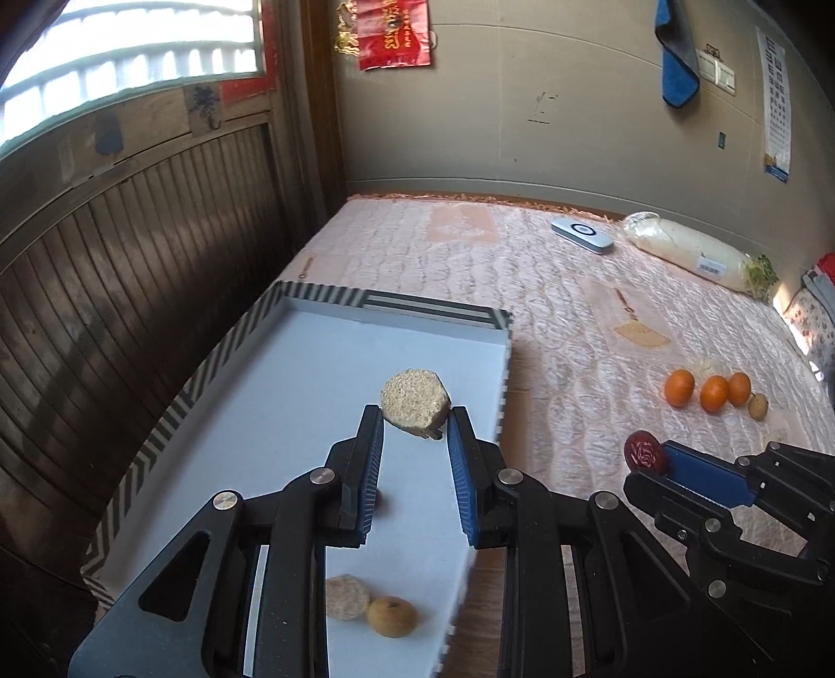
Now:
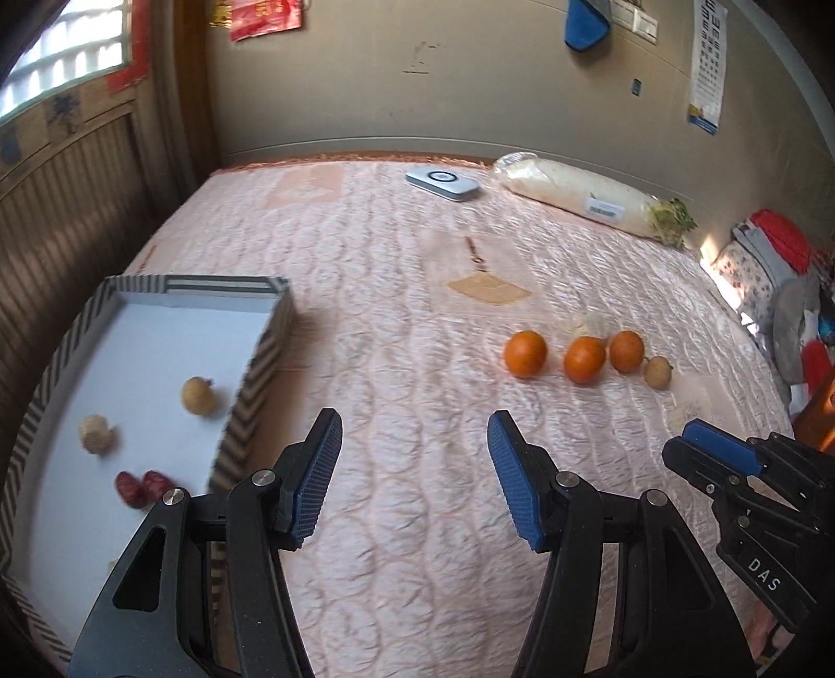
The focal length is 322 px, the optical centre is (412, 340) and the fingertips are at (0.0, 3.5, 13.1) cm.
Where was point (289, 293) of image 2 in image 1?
[511, 325]
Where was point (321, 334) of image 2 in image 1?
[530, 362]
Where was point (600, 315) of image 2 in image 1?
[719, 360]
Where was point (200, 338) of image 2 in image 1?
[404, 356]
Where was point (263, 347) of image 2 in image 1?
[508, 369]
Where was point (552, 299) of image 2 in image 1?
[684, 345]
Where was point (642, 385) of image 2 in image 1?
[747, 416]
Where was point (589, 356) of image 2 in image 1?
[721, 391]
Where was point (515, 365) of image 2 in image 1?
[674, 395]
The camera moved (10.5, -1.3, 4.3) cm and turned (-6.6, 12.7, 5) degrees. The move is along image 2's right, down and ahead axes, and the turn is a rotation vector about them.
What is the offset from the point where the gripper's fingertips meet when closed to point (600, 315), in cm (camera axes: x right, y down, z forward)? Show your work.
Same point in image 1: (719, 360)
Lens distortion: too large to triangulate
Depth: about 24.0 cm
Right of the camera: about 16.0 cm
Down from the camera: about -2.1 cm
Offset = (right, down, depth) - fingertips = (16.0, -2.1, 24.0) - (0.0, 3.5, 13.1) = (16.0, -5.6, 10.9) cm
Would the fingertips close on that exact spot? no
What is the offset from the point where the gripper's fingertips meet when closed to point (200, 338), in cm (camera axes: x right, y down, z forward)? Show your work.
Same point in image 1: (404, 356)
Lens distortion: too large to triangulate
Depth: about 21.3 cm
Right of the camera: about -16.7 cm
Down from the camera: about -0.2 cm
Offset = (right, down, depth) - fingertips = (-16.7, -0.2, 21.3) - (0.0, 3.5, 13.1) = (-16.7, -3.7, 8.2) cm
Would the fingertips close on that exact spot? no
